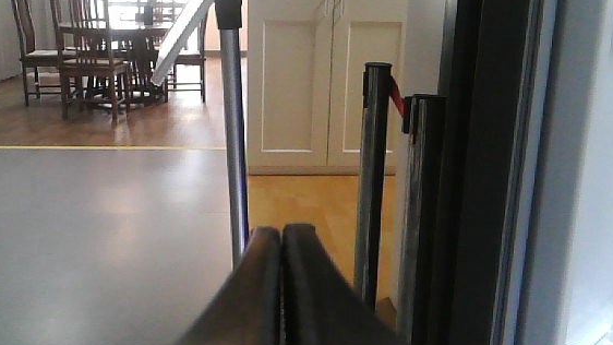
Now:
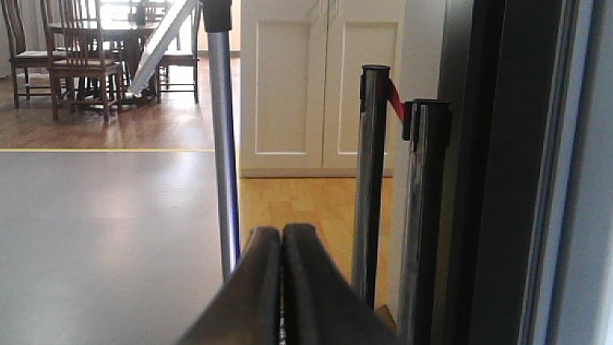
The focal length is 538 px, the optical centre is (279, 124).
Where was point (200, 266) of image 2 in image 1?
[207, 260]
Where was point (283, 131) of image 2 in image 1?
[288, 129]
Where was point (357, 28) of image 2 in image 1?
[362, 28]
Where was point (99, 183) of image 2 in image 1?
[108, 180]
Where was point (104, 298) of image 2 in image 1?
[114, 290]
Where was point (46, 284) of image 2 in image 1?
[58, 276]
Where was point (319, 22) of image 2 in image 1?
[324, 22]
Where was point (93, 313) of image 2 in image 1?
[104, 304]
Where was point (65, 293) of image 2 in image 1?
[77, 284]
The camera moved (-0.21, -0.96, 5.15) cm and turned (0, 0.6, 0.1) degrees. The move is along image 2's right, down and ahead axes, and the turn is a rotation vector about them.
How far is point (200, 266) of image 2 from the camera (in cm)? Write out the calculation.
In image 1: (207, 260)
Lens distortion: small
Without the rotation = (207, 260) rotated by (0, -0.6, -0.1) degrees = (201, 260)
Shift in y = 260 − 266 = -6 px, too small to triangulate
Estimated depth ≈ 221.3 cm
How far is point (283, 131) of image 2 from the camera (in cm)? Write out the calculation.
In image 1: (288, 129)
Lens distortion: small
Without the rotation = (288, 129) rotated by (0, -0.6, -0.1) degrees = (282, 129)
Shift in y = 129 − 131 = -2 px, too small to triangulate
Estimated depth ≈ 331.0 cm
